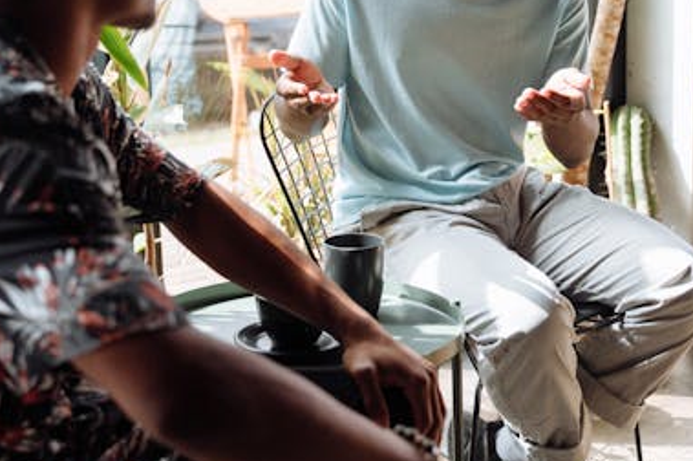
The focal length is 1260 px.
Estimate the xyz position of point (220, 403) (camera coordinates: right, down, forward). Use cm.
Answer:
(-10, 14, 100)

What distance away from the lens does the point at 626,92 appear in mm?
3546

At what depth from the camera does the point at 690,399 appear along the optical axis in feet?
9.63

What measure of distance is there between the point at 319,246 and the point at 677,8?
4.77 feet

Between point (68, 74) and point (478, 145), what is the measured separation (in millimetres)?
1237

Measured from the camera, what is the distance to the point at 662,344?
85.3 inches

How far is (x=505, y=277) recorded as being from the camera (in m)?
2.01

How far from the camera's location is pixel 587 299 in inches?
87.6

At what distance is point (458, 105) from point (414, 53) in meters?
0.13

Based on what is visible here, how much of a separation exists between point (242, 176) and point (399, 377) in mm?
1604

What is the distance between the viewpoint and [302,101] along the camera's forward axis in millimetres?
2011

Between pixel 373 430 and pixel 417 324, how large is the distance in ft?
1.93

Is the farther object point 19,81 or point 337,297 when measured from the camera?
point 337,297

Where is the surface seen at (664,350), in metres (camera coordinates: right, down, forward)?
(0.54, 0.20, 2.18)

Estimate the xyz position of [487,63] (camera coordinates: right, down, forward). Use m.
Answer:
(0.25, -0.30, 2.27)

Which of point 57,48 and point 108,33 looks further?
point 108,33

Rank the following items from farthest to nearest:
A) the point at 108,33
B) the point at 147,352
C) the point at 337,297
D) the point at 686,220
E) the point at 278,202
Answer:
the point at 686,220 → the point at 278,202 → the point at 108,33 → the point at 337,297 → the point at 147,352

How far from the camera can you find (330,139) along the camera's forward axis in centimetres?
286

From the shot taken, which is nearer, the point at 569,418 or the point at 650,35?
the point at 569,418

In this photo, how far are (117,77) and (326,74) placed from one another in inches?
15.1

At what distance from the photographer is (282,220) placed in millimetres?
2867

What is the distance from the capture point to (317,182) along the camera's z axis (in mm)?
2498

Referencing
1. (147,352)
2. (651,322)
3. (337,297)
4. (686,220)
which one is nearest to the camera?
(147,352)
